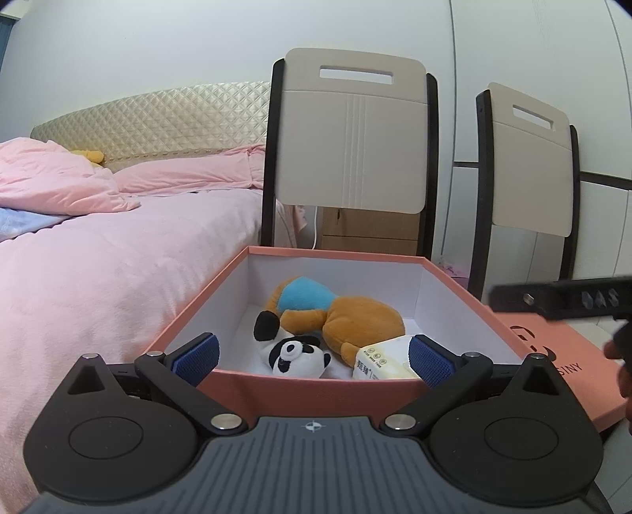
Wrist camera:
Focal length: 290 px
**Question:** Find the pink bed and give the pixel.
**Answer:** x=119, y=253

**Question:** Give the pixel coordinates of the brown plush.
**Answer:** x=348, y=312

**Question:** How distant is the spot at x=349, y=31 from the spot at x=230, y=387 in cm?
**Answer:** 161.4

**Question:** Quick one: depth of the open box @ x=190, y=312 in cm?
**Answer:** 25.0

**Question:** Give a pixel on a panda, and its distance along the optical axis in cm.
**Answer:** x=292, y=356, 29.2 centimeters

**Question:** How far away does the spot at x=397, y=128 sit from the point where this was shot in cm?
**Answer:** 51.8

